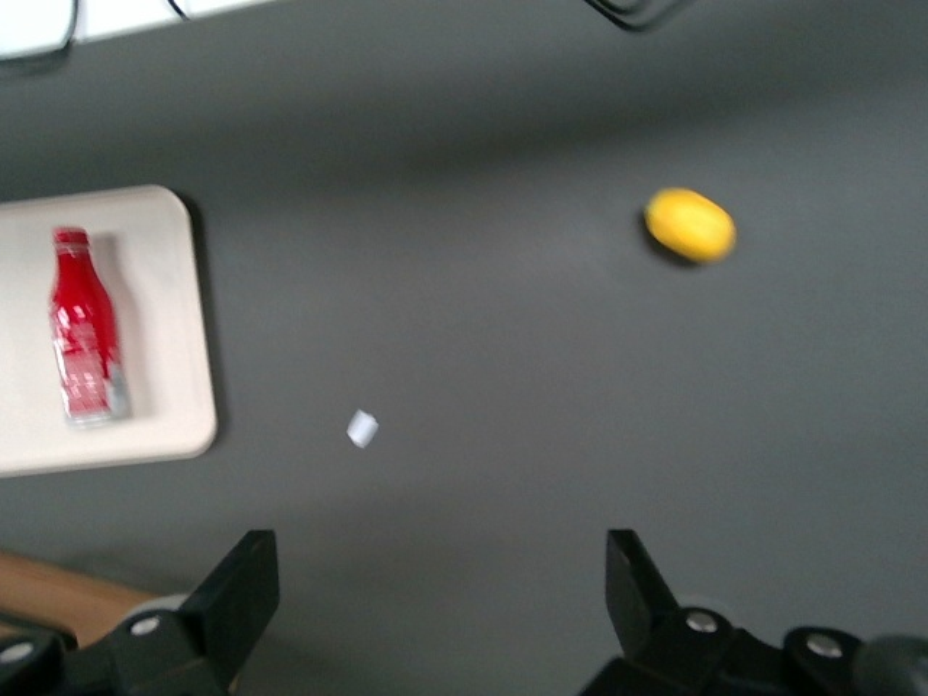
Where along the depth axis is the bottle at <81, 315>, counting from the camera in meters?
0.535

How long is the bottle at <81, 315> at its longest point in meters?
0.196

